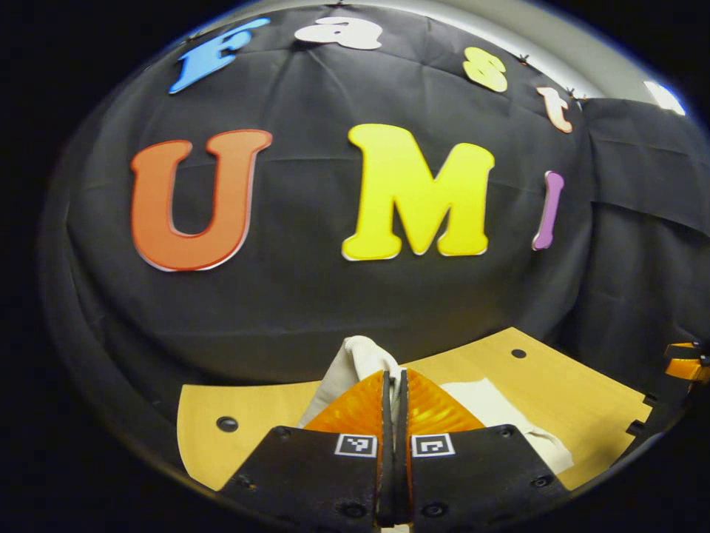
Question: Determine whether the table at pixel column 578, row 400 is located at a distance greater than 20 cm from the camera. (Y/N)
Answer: Y

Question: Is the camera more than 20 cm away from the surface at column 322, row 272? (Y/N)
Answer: Y

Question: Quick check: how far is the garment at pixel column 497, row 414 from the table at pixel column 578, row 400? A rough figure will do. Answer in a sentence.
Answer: The distance of the garment at pixel column 497, row 414 from the table at pixel column 578, row 400 is about 26 cm.

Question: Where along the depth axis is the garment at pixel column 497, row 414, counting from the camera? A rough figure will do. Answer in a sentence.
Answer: Seen from the camera, the garment at pixel column 497, row 414 lies at a depth of 35 cm.

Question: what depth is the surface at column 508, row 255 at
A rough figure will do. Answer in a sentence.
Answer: The camera is separated from the surface at column 508, row 255 by 56 cm.

